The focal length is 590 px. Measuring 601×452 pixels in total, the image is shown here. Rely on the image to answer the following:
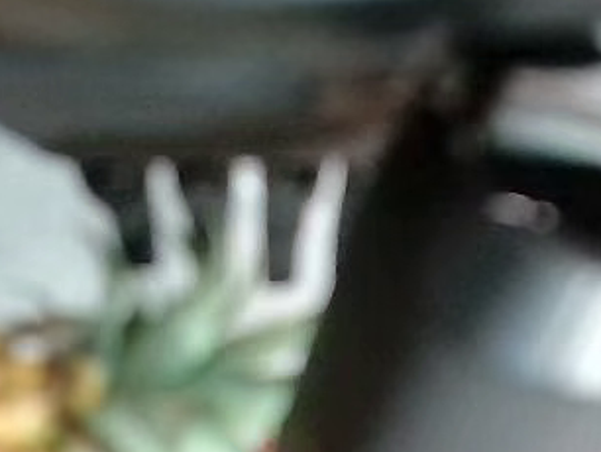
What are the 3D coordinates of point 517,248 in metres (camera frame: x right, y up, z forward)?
(0.015, -0.002, 0.043)

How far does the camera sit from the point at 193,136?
83 mm

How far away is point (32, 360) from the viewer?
13.1 cm

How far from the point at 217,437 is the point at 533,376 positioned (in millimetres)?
119

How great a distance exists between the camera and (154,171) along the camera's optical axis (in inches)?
6.19

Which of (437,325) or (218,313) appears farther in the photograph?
(218,313)

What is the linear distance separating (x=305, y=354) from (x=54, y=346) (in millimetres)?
99

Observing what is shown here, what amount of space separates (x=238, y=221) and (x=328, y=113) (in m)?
0.075

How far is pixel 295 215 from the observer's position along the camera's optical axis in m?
0.161

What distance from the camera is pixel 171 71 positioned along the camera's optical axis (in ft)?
0.212

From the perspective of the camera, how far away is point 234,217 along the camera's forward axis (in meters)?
0.147

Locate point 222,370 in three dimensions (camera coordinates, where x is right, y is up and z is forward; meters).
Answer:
(-0.020, -0.038, 0.151)

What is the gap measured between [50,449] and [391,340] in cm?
10.8

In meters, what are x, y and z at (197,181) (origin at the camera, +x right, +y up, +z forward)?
(-0.025, 0.010, 0.144)

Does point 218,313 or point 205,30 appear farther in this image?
point 218,313

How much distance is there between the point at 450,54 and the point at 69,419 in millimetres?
116

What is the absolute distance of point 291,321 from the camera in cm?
16.1

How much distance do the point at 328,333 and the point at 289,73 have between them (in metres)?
0.027

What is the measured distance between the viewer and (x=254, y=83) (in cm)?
6.8

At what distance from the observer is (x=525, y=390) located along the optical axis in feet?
0.141
